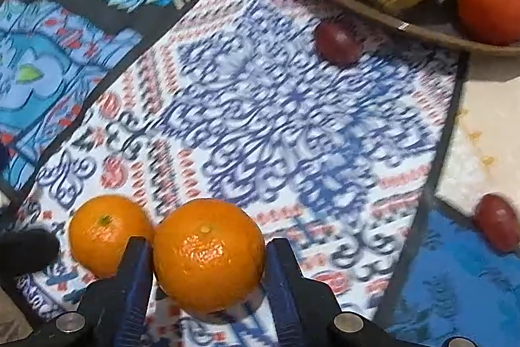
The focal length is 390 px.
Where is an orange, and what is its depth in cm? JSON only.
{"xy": [207, 246], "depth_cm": 11.0}
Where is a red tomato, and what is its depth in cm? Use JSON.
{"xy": [495, 6], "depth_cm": 15.3}
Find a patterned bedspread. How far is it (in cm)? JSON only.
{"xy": [127, 37], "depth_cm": 22.0}
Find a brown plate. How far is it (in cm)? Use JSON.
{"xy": [429, 20], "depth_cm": 19.4}
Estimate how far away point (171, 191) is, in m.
0.170
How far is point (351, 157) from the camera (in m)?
0.165
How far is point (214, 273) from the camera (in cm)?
10.7
